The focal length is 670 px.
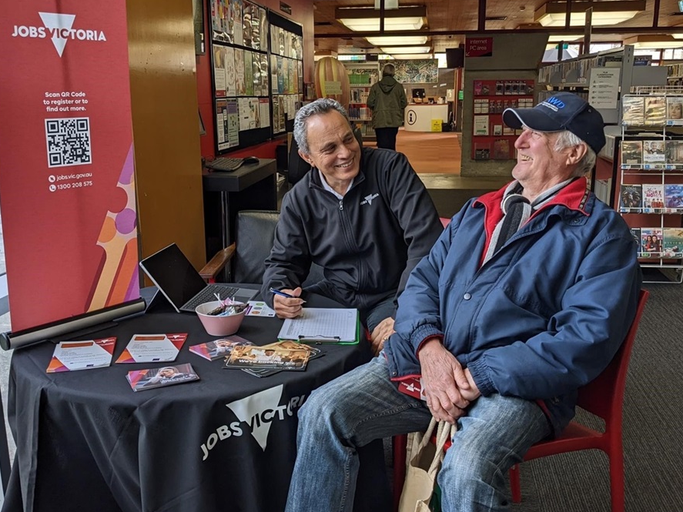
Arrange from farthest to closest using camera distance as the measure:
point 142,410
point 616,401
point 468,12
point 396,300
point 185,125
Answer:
point 468,12, point 185,125, point 396,300, point 616,401, point 142,410

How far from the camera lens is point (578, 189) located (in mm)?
1820

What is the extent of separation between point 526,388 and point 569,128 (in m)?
0.73

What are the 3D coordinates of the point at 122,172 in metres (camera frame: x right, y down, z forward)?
(-0.69, -0.26, 2.09)

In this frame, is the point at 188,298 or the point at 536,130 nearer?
the point at 536,130

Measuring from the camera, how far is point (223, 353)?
174 cm

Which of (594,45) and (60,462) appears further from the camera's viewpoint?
(594,45)

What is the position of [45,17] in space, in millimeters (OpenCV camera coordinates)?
(-819, -659, 1843)

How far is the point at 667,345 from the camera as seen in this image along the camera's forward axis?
12.3ft

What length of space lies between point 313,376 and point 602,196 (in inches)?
169

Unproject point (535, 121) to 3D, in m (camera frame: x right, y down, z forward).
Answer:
(0.54, -0.38, 1.88)

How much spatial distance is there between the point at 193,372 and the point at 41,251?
631 millimetres

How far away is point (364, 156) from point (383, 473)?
110cm

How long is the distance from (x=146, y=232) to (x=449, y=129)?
20805mm

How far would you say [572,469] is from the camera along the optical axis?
99.6 inches

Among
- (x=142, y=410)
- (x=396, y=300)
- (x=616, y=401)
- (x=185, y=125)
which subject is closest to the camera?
(x=142, y=410)

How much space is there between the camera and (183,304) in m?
2.15

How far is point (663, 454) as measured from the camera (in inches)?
104

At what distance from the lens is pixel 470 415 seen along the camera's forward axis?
1.70 m

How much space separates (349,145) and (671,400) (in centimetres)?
199

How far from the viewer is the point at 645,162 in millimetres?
4672

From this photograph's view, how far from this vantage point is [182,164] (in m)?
3.17

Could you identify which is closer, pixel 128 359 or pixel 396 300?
pixel 128 359
